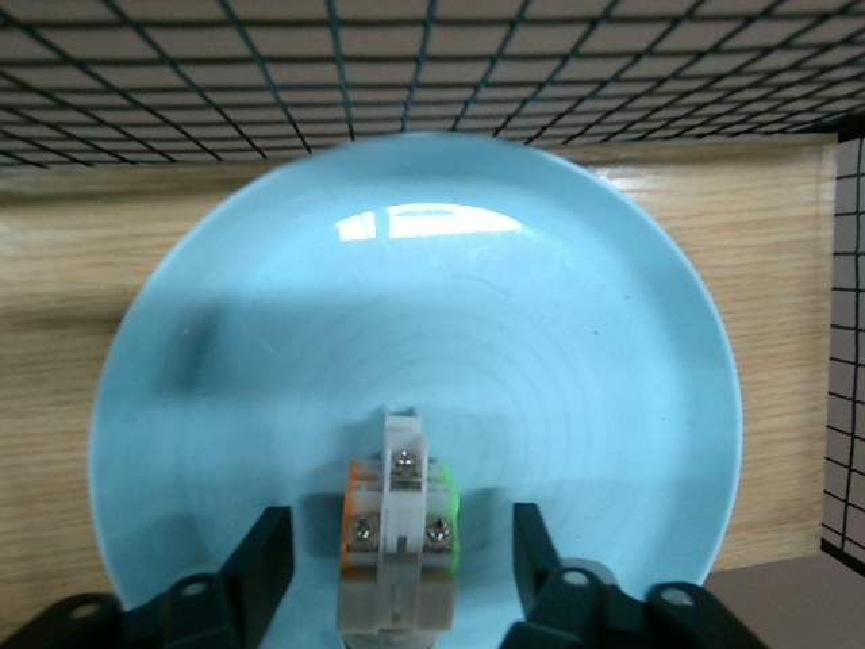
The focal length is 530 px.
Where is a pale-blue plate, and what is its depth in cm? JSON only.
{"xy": [406, 298], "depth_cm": 15.4}
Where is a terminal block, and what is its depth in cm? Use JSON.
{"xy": [398, 541], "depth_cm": 13.0}
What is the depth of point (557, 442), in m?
0.167
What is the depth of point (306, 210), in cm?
14.3
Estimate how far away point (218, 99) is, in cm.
10.7
